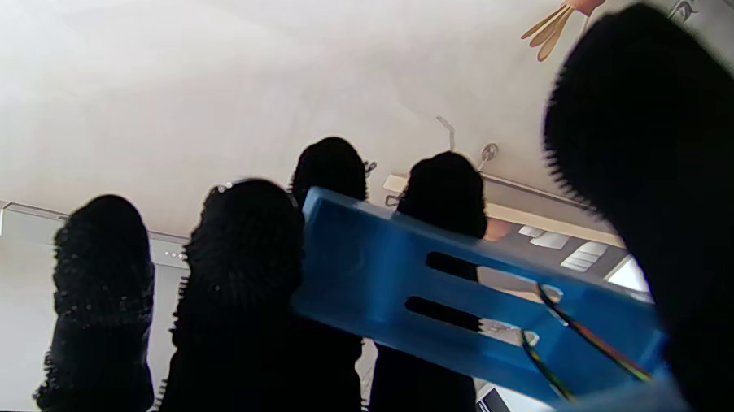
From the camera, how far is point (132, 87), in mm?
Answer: 555 millimeters
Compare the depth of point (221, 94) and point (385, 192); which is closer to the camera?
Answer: point (221, 94)
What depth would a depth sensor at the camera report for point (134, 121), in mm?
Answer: 578 millimeters
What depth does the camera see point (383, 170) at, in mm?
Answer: 763 millimeters
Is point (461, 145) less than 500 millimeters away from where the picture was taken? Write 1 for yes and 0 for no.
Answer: 0
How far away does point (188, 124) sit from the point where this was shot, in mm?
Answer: 607 millimeters
